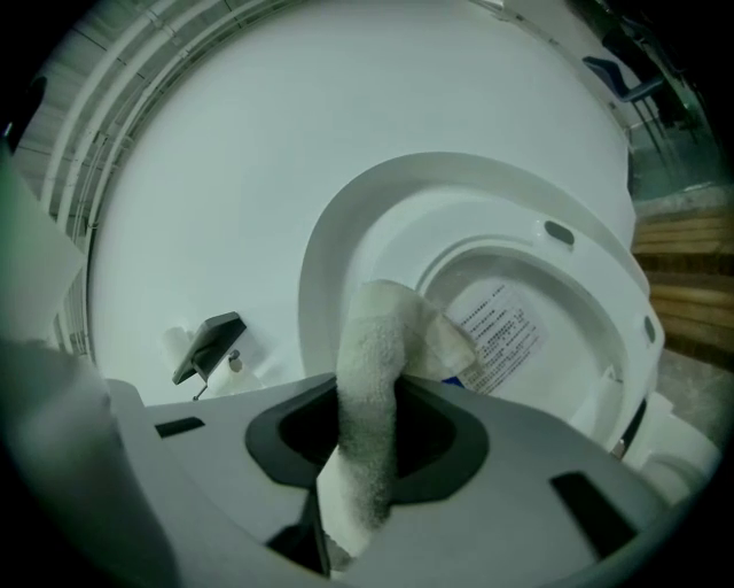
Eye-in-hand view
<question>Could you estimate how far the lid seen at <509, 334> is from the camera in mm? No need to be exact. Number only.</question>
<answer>163</answer>
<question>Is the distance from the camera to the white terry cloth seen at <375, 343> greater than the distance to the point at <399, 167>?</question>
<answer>Nope</answer>
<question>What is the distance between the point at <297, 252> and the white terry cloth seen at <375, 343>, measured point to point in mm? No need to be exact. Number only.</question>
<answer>302</answer>
